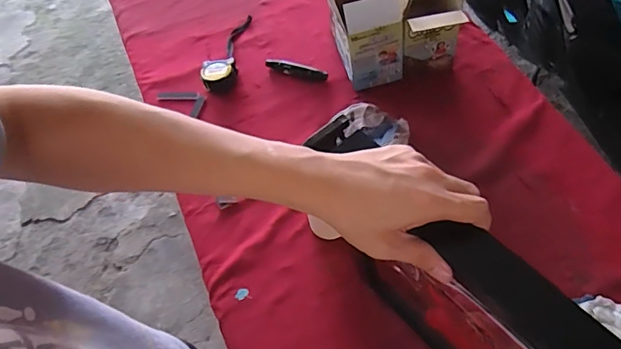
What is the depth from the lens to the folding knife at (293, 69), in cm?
97.3
